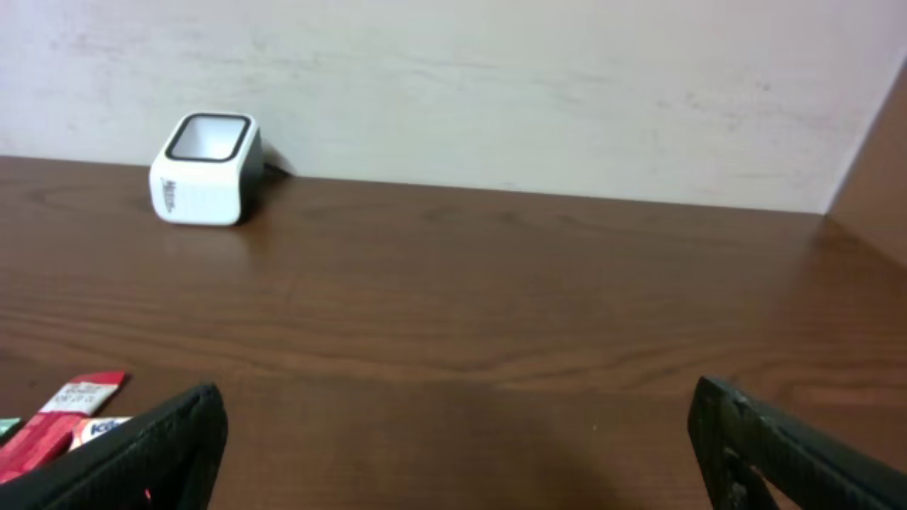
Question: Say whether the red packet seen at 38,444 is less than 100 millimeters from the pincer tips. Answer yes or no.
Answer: no

